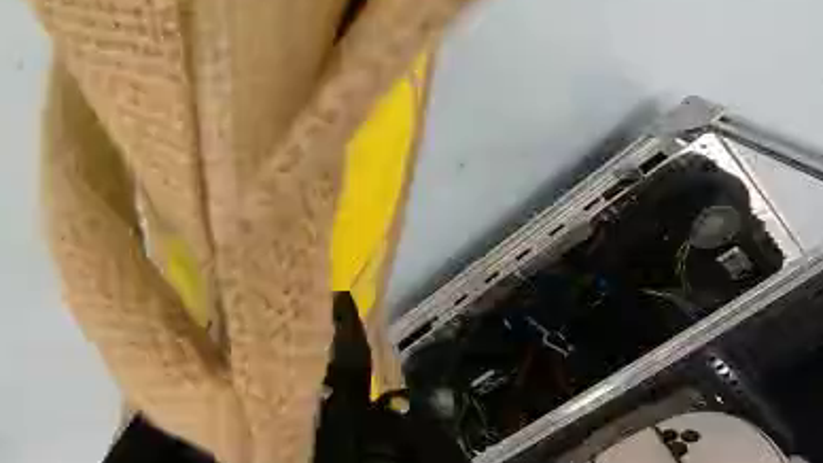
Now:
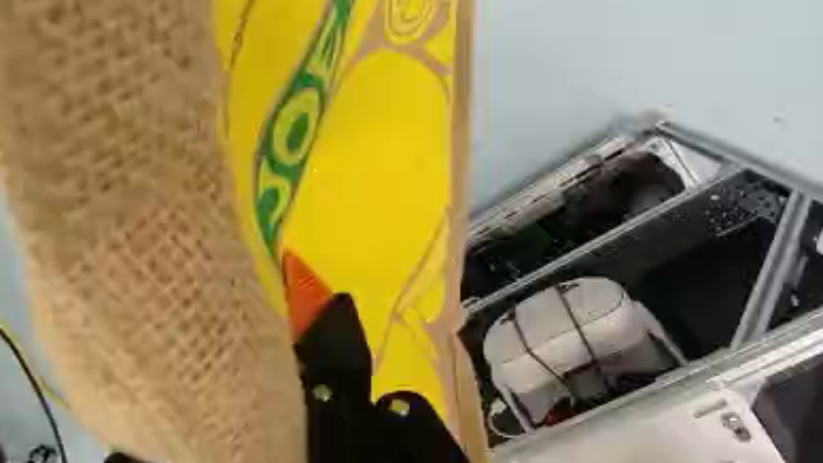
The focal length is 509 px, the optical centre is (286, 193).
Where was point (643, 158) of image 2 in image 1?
[692, 163]
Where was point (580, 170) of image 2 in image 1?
[606, 187]
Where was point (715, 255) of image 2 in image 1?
out of view
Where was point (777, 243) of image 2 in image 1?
out of view
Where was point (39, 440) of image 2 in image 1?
out of view
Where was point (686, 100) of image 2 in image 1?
[724, 73]
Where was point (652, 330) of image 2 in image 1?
out of view
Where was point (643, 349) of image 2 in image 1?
out of view
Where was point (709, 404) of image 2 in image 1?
out of view
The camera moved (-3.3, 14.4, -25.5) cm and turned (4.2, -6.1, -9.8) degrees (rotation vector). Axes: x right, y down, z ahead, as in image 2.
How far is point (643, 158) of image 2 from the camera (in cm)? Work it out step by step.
Match in image 1: (692, 163)
Lens distortion: small
With the camera's turn undone = (692, 163) rotated by (-4.2, 6.1, 9.8) degrees = (787, 281)
Parallax in x = 787 - 643 = 144 px
Pixels from centre = 787 - 286 = 501 px
Depth = (focal length * move right - pixels from centre * move ahead) / parallax = (509 * (-3.3) - 501 * (-25.5)) / 144 = (-1679.7 - (-12775.5)) / 144 = 11095.8 / 144 = 77.1 cm
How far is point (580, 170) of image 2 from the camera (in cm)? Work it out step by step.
Match in image 1: (606, 187)
Lens distortion: small
With the camera's turn undone = (606, 187) rotated by (-4.2, 6.1, 9.8) degrees = (682, 289)
Parallax in y = 289 - 170 = 119 px
Pixels from centre = 289 - 193 = 96 px
Depth = (focal length * move down - pixels from centre * move ahead) / parallax = (509 * 14.4 - 96 * (-25.5)) / 119 = (7329.6 - (-2448)) / 119 = 9777.6 / 119 = 82.2 cm
